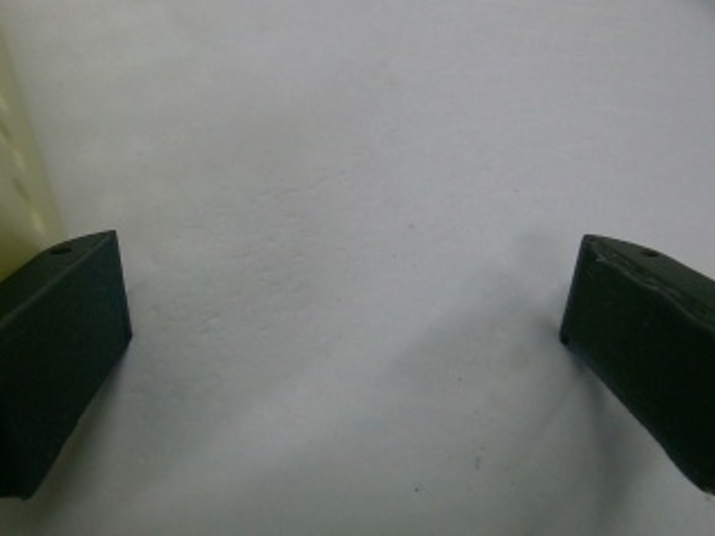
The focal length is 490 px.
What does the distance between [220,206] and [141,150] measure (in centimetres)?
2.5

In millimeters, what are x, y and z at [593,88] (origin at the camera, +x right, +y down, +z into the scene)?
(62, -48, 134)

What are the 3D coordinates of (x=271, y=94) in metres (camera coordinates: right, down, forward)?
(-0.022, -0.044, 0.122)

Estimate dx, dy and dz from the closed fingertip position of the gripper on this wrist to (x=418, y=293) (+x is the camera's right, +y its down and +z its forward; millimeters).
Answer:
(13, 3, -9)

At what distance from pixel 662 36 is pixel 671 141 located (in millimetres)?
39

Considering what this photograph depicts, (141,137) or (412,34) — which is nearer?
(141,137)

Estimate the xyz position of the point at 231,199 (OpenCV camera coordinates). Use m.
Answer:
(-0.029, -0.015, 0.108)

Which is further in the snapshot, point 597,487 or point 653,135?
point 653,135

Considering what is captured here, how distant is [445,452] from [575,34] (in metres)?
0.12

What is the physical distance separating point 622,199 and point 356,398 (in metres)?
0.08

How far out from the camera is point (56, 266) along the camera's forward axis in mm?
67

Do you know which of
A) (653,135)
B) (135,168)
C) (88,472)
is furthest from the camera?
(653,135)

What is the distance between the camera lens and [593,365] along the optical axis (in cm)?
8.7

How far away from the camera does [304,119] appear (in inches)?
4.71

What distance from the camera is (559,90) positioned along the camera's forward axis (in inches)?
5.23

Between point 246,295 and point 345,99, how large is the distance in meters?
0.06

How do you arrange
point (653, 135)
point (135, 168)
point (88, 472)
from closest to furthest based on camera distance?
point (88, 472), point (135, 168), point (653, 135)

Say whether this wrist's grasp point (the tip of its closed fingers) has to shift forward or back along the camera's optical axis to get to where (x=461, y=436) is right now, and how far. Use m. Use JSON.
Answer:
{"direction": "back", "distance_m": 0.020}

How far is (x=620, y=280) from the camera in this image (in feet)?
0.26

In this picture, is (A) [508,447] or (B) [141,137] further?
(B) [141,137]

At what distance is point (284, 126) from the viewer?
0.388 feet

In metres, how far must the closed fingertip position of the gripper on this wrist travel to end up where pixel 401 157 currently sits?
0.03

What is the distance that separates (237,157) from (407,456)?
7.5 centimetres

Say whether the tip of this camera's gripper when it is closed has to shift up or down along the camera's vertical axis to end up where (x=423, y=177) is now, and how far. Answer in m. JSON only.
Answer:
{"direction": "up", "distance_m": 0.023}

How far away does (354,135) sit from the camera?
119mm

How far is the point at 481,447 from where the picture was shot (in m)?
0.09

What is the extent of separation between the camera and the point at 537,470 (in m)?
0.09
